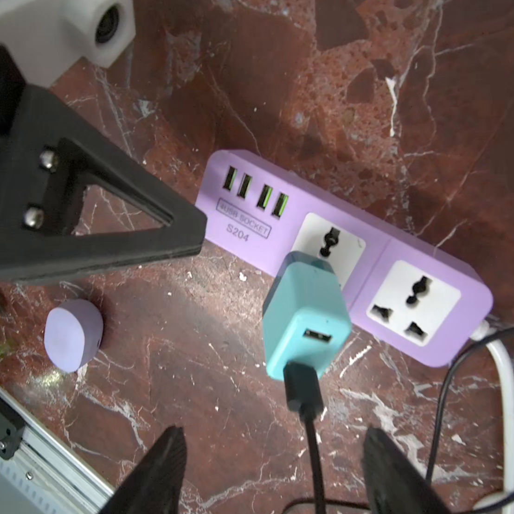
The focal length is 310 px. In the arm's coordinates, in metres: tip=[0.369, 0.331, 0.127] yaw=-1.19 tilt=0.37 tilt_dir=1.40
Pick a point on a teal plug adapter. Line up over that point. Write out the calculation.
Teal plug adapter: pixel (308, 326)
Where the gripper would land: (298, 376)
Error right in the picture ≈ 0.002 m
Error up in the picture ≈ 0.018 m
Picture right, in the arm's axes = (cos(yaw), sin(yaw)) = (cos(-1.19), sin(-1.19)) = (0.372, -0.928)
Picture up, in the arm's axes = (-sin(yaw), cos(yaw)) = (0.928, 0.372)
Move = error right · picture right + error up · picture up = 0.002 · (0.372, -0.928) + 0.018 · (0.928, 0.372) = (0.017, 0.005) m
Goal = tip + move = (0.369, 0.331) + (0.017, 0.005) = (0.386, 0.336) m
Length of the move = √(0.017² + 0.005²) = 0.018 m
Lined up before the move (within 0.02 m)? 0.018 < 0.02, so yes
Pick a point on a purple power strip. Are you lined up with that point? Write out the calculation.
Purple power strip: pixel (259, 235)
Where the gripper would land: (298, 376)
Error right in the picture ≈ -0.037 m
Error up in the picture ≈ 0.040 m
Picture right, in the arm's axes = (cos(yaw), sin(yaw)) = (cos(-1.19), sin(-1.19)) = (0.372, -0.928)
Picture up, in the arm's axes = (-sin(yaw), cos(yaw)) = (0.928, 0.372)
Move = error right · picture right + error up · picture up = -0.037 · (0.372, -0.928) + 0.040 · (0.928, 0.372) = (0.023, 0.049) m
Goal = tip + move = (0.369, 0.331) + (0.023, 0.049) = (0.392, 0.380) m
Length of the move = √(0.023² + 0.049²) = 0.054 m
Lined up (within 0.02 m)? 0.054 ≥ 0.02, so no
